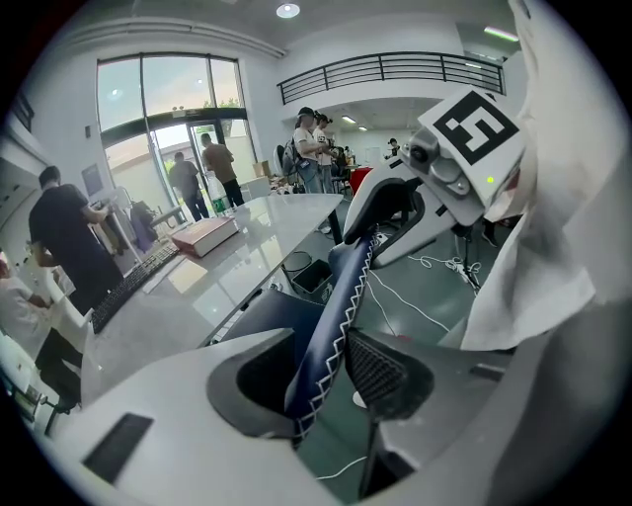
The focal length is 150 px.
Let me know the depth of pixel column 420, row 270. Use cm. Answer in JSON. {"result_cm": 122.7}
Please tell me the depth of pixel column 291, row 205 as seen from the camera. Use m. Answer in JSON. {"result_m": 0.679}
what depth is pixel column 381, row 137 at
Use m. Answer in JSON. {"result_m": 5.071}
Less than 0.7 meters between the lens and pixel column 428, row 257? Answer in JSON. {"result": false}
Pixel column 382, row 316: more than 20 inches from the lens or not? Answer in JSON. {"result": true}
